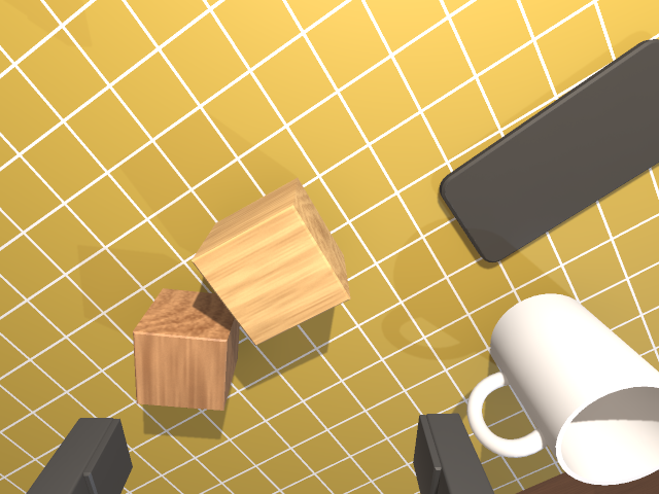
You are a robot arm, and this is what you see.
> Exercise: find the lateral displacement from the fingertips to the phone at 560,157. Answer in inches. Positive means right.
6.3
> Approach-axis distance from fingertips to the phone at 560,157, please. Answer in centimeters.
16.3
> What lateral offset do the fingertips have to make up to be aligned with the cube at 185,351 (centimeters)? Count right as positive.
-6.4
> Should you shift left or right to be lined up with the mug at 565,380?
right
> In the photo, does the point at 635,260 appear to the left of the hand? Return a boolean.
False
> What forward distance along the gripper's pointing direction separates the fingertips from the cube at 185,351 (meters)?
0.114
